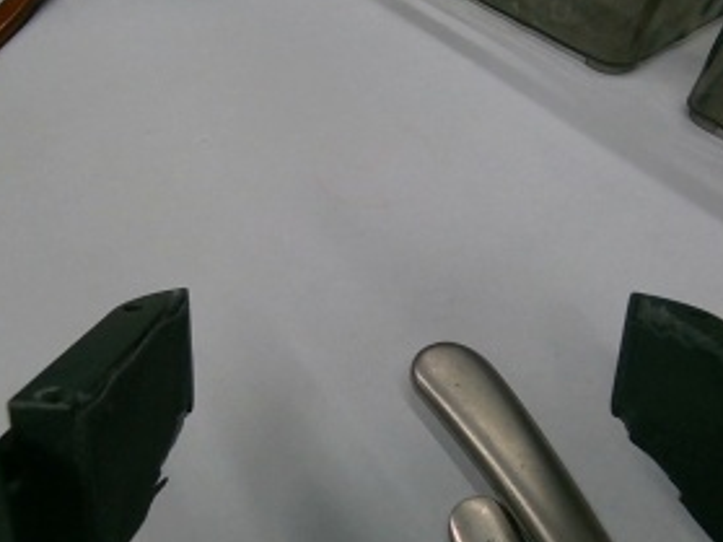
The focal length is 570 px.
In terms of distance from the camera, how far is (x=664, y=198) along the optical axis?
0.166 meters

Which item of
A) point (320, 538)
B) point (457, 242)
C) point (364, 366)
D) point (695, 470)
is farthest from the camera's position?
point (457, 242)

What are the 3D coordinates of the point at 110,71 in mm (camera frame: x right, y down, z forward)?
(-100, -80, 222)

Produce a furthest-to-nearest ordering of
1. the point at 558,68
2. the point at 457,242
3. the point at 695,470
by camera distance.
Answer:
the point at 558,68, the point at 457,242, the point at 695,470

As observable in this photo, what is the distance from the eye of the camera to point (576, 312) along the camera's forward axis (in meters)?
0.143

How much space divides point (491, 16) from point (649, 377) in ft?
0.611

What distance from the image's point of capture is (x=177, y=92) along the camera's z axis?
0.211 metres

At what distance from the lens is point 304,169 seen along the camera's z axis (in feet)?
0.592

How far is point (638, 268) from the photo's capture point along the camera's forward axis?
0.494ft

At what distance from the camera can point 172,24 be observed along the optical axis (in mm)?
241

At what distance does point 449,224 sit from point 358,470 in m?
0.075

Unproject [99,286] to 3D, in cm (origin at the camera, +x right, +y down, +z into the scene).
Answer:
(-7.3, 0.4, 15.6)

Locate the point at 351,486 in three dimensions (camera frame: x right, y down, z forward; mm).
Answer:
(-2, 46, 119)

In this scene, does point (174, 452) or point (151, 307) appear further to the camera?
point (174, 452)

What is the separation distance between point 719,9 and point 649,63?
3.9 cm

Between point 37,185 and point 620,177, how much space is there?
0.185m

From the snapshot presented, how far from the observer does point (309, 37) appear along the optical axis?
22.8 cm

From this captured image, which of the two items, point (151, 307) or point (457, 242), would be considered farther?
point (457, 242)

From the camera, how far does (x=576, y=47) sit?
20.7cm

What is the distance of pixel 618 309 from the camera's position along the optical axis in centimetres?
14.3

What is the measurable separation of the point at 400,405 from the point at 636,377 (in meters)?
0.054

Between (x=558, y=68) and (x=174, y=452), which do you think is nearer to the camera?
(x=174, y=452)

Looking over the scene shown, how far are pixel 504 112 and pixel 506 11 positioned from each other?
0.059 m
